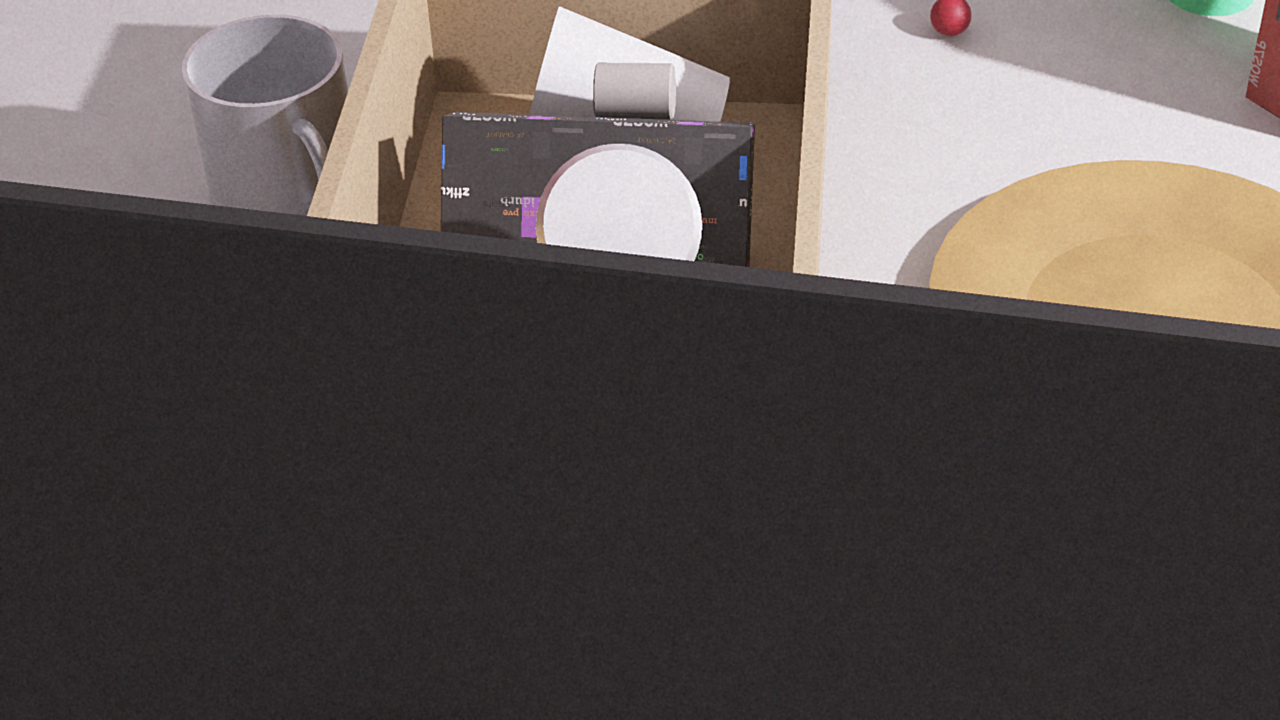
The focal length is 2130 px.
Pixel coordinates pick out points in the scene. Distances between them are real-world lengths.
The distance of pixel (111, 591) from pixel (455, 54) is about 78 cm.
Measured point to point, the cylinder near (634, 90) and the mug near (269, 135) are 21 cm apart.
The depth of pixel (111, 591) is 61 cm.
Ranking the can near (621, 204) and the ball near (950, 17) by depth, the farther comes out as the ball.
Between pixel (1129, 282) and pixel (1058, 453), the object deeper in the scene is pixel (1129, 282).
